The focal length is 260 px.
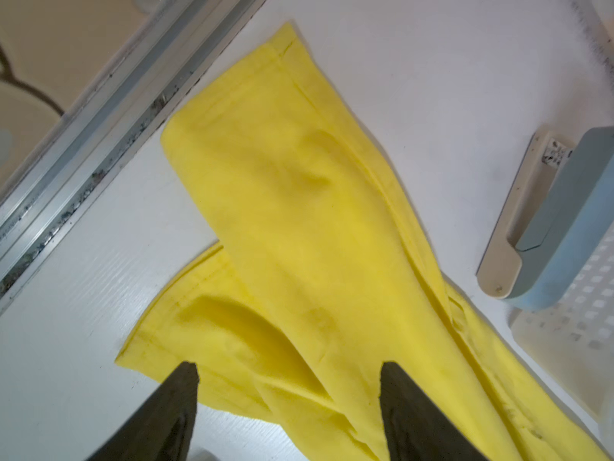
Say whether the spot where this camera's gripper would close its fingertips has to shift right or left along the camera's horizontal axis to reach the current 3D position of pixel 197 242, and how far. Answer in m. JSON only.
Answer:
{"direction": "left", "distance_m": 0.083}

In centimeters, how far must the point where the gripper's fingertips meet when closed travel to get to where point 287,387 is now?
13.4

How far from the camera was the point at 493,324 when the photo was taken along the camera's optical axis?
28.0 cm

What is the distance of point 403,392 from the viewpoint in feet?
0.258

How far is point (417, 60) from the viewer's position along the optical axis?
22.6 centimetres

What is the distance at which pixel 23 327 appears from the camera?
0.605 feet

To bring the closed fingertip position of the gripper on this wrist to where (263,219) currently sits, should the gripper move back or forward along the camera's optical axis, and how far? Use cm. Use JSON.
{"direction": "forward", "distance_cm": 10.2}

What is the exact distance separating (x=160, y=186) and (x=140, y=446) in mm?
175

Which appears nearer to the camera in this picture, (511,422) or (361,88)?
(361,88)

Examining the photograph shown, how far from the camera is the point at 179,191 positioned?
0.197 m

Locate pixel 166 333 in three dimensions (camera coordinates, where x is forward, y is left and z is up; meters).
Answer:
(0.203, 0.115, -0.079)

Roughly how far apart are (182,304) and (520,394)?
0.352m

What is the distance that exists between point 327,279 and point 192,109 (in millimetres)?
161

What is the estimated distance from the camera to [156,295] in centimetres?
20.3

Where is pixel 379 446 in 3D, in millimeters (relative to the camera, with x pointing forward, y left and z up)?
(220, -60, -169)

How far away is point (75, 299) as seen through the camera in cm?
19.0

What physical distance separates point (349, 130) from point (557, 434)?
38.3 centimetres

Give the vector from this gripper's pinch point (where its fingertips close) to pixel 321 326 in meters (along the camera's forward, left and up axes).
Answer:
(0.122, -0.018, -0.024)

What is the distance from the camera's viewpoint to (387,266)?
0.221 m

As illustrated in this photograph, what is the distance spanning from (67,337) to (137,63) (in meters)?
0.221

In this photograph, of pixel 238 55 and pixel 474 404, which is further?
pixel 474 404

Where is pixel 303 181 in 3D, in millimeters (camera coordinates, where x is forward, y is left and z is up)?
(205, 3, 36)

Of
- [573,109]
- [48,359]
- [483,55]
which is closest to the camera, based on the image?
[48,359]

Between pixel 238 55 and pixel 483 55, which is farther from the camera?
pixel 483 55

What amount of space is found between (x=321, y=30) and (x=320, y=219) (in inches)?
5.57

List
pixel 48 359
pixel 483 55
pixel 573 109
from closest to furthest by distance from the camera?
pixel 48 359, pixel 483 55, pixel 573 109

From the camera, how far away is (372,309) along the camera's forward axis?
22.6cm
